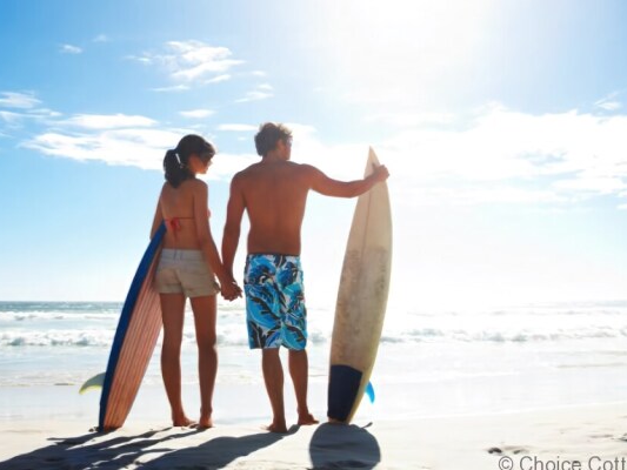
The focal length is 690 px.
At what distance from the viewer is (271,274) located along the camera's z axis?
12.6 ft

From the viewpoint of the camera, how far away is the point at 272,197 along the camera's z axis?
392 cm

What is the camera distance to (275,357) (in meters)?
3.84

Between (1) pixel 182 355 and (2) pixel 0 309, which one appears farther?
(2) pixel 0 309

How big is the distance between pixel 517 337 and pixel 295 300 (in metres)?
13.7

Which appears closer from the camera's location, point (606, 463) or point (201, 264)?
point (606, 463)

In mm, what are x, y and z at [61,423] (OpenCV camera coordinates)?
(-1596, 1197, 4343)

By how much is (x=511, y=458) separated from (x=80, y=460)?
6.49 feet

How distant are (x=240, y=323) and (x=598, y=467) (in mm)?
17500

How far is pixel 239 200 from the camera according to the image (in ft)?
12.9

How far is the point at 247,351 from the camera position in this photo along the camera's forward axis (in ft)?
37.9

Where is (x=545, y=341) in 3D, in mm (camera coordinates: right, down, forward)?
(5216, 2398, 15731)

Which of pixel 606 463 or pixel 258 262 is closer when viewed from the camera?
pixel 606 463

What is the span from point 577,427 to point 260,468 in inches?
85.9

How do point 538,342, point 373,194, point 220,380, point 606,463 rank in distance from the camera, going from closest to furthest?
point 606,463, point 373,194, point 220,380, point 538,342

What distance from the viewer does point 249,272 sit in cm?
386

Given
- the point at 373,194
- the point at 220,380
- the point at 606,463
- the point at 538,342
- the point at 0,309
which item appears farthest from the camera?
the point at 0,309

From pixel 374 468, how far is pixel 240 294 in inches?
52.0

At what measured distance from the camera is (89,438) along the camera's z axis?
367cm

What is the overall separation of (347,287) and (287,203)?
0.93 m

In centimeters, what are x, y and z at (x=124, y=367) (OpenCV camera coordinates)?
(-114, 80, 415)

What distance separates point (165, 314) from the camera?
4032 mm

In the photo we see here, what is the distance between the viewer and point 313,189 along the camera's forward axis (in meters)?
4.04
